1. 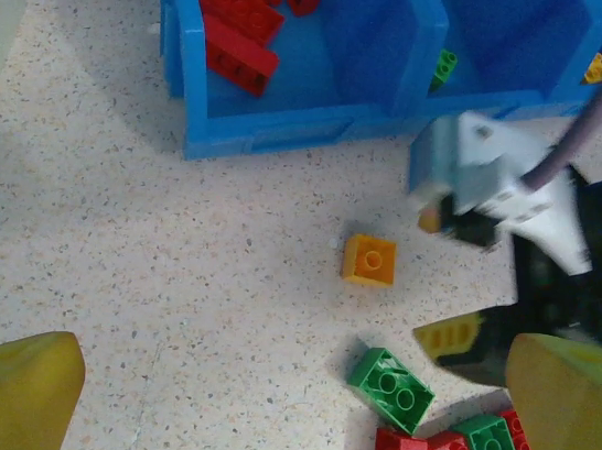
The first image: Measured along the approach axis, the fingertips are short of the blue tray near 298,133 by 21.2 cm.
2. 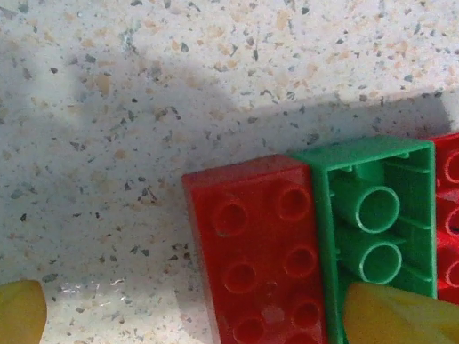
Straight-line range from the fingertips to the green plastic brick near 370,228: 5.1 cm.
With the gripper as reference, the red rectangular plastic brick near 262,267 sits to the right.
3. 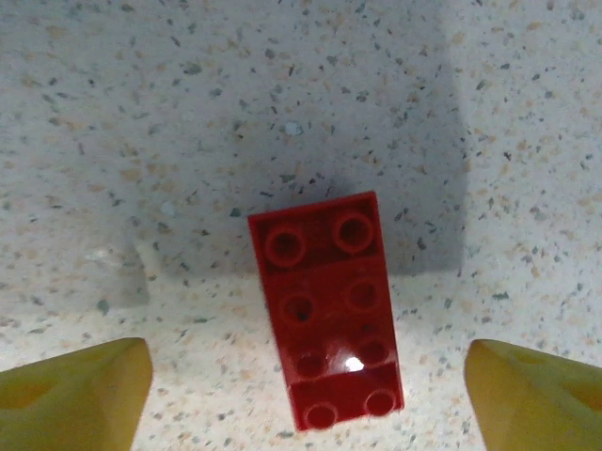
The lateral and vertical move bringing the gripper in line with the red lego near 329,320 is 0.6 cm to the right and 0.9 cm up.
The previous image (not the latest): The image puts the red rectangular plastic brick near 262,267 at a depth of 9.1 cm.
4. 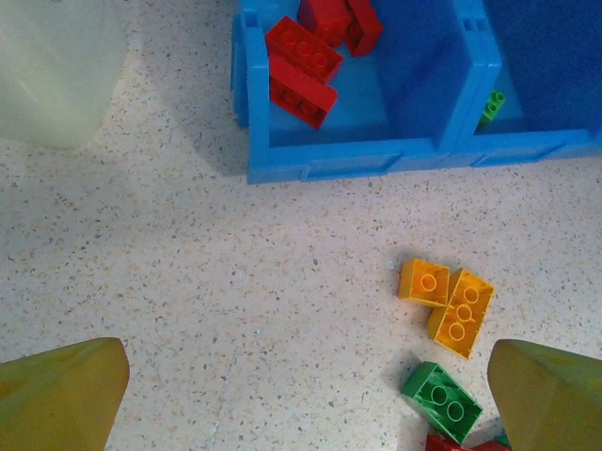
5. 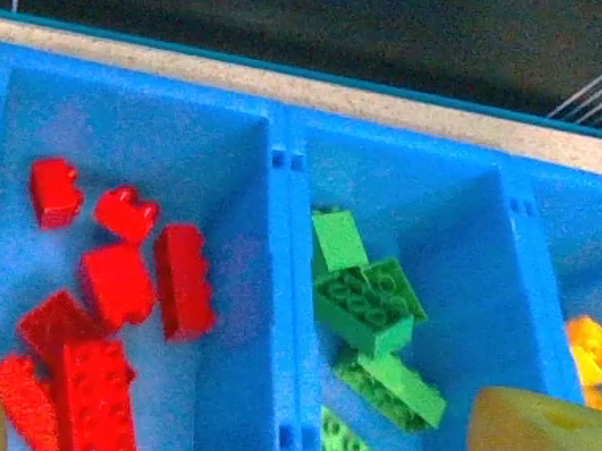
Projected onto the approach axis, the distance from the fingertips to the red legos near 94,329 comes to 19.2 cm.
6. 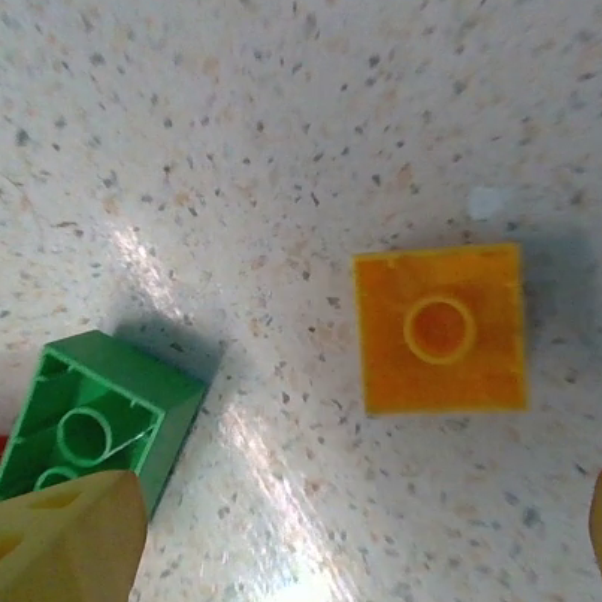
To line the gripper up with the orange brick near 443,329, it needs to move 1.5 cm to the right.
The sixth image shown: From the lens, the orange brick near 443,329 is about 11.4 cm away.
